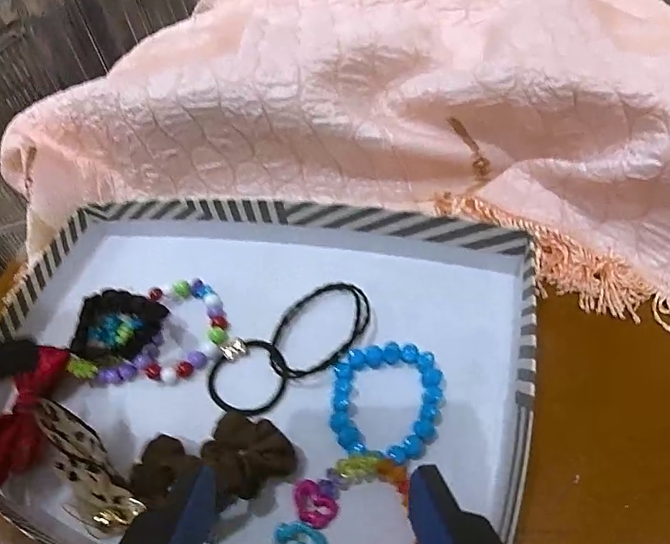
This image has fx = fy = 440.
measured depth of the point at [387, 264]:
0.27 m
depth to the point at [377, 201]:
0.32 m
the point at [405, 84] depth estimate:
0.29 m
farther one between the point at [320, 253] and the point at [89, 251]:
the point at [89, 251]
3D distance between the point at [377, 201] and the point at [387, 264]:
0.07 m
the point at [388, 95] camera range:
0.30 m
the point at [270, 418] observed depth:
0.21 m
